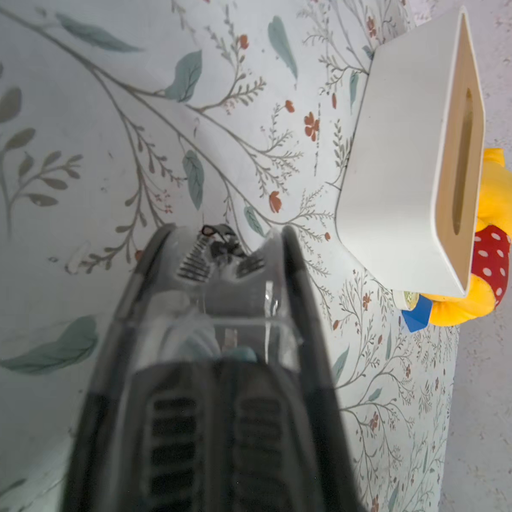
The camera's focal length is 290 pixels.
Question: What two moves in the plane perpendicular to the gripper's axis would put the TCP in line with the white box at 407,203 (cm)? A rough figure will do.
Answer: Right 10 centimeters, up 4 centimeters

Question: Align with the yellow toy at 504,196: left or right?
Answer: Right

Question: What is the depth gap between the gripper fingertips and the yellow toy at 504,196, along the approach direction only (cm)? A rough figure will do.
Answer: 25 centimeters

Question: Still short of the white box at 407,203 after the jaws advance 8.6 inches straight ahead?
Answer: Nope

